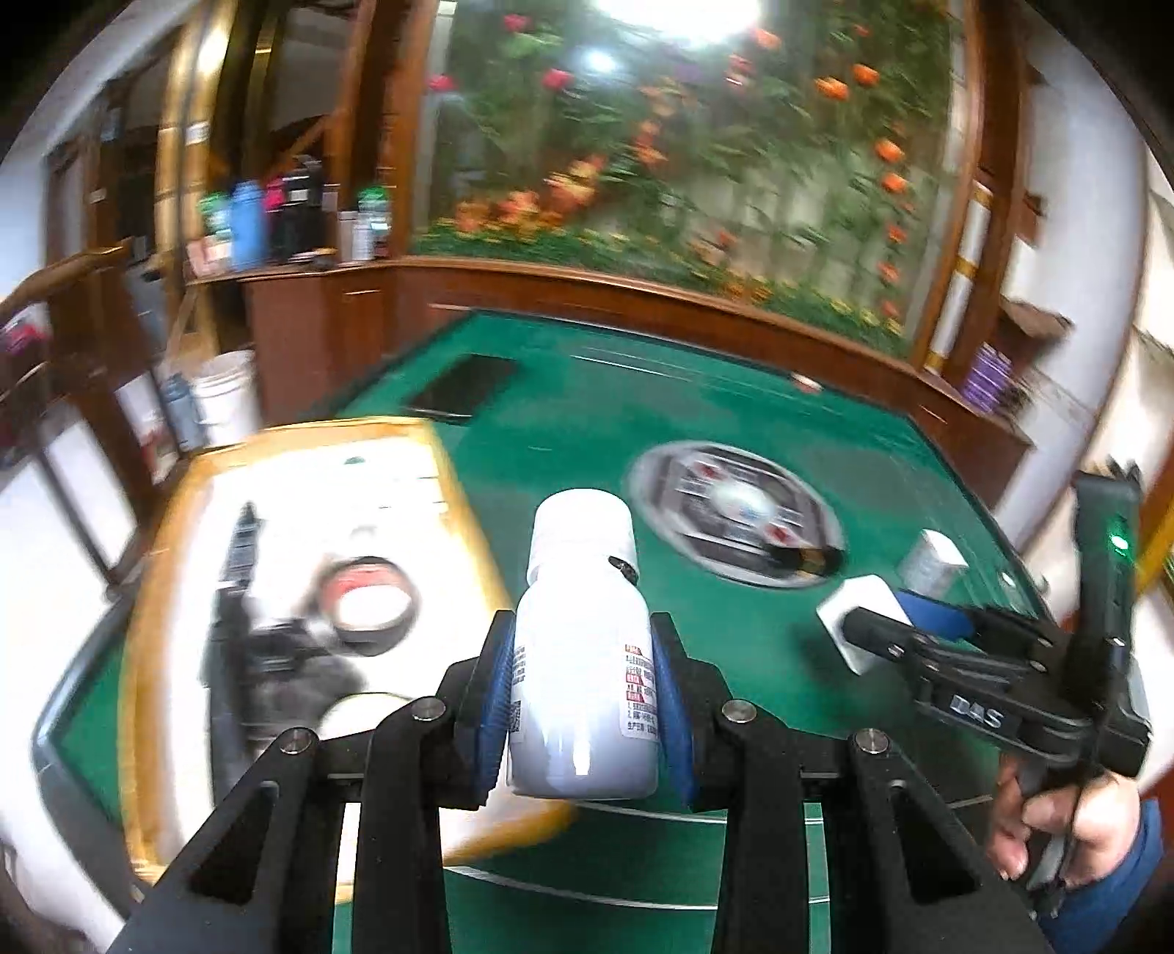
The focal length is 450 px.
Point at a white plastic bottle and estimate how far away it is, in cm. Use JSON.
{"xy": [585, 726], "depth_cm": 8.4}
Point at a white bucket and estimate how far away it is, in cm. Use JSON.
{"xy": [226, 395], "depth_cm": 135.2}
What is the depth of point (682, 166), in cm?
100.8
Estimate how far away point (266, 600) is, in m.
0.186
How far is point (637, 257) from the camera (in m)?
1.210
